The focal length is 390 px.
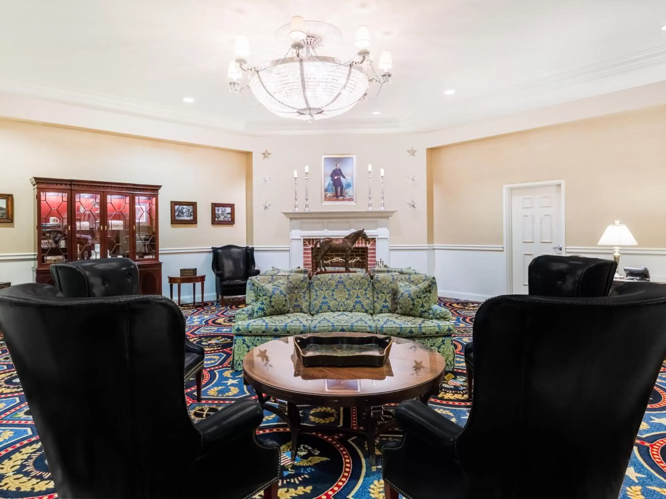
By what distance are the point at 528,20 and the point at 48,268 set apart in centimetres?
619

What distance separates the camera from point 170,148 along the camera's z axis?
658cm

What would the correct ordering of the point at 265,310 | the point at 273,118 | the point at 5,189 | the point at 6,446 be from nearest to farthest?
1. the point at 6,446
2. the point at 265,310
3. the point at 5,189
4. the point at 273,118

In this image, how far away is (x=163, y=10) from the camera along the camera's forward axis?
3377mm

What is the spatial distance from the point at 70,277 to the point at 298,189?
4.89 metres

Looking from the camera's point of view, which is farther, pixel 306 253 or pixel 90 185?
pixel 306 253

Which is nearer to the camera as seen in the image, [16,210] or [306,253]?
[16,210]

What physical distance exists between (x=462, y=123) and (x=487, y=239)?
2040 mm

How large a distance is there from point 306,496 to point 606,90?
6.01m

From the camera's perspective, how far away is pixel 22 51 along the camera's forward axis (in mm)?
4087

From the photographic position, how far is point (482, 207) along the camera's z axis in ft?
22.1

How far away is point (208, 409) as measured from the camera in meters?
2.62

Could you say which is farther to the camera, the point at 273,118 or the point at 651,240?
the point at 273,118

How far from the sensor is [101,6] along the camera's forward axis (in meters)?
3.31

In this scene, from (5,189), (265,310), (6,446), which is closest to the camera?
(6,446)

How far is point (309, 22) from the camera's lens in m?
3.67

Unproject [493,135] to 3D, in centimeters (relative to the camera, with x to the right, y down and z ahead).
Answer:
(263, -186, 636)

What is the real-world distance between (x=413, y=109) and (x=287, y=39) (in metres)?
3.08

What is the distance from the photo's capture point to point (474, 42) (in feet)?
13.5

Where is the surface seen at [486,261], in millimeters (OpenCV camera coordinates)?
(2660, 211, 6717)

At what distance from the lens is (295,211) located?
692cm

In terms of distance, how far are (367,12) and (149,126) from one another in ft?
13.8

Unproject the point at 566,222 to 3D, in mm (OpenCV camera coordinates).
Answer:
(3510, -402, 5862)
